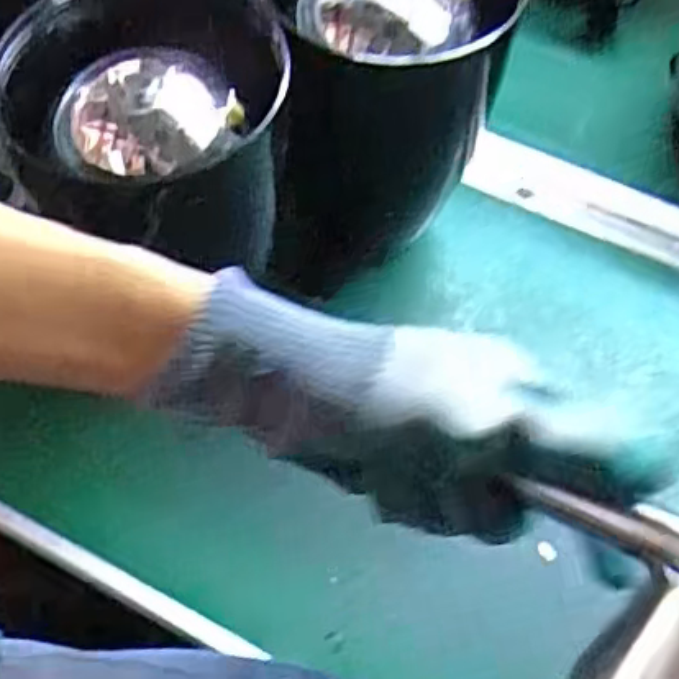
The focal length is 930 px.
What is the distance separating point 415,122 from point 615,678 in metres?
0.27

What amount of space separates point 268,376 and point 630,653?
0.456 ft

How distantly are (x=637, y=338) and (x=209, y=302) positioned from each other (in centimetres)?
34.2

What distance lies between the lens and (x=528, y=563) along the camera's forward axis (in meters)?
0.50

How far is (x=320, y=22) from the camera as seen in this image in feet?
1.49

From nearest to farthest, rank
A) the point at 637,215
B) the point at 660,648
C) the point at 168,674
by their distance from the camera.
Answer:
the point at 660,648 < the point at 168,674 < the point at 637,215

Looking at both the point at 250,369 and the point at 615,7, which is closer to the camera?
the point at 250,369

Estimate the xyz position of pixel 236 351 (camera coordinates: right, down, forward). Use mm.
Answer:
(-34, 4, 300)

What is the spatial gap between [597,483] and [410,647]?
245 millimetres

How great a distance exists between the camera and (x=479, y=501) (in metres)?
0.31

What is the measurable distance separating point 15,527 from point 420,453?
10.50 inches

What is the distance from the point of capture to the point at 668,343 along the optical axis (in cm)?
56.5

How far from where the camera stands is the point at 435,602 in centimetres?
50.2

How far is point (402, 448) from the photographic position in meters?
0.30

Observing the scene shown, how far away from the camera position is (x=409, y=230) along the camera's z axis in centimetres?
54.7

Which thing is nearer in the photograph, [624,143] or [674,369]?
[674,369]

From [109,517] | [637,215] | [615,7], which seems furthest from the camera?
[615,7]

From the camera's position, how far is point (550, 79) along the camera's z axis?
722mm

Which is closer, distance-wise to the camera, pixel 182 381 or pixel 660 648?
pixel 660 648

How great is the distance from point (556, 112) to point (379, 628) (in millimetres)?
428

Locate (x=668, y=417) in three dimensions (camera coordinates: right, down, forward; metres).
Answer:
(0.186, 0.044, 0.537)

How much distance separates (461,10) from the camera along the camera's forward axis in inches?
18.10

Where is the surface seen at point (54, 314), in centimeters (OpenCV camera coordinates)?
(-9.2, -0.8, 29.3)
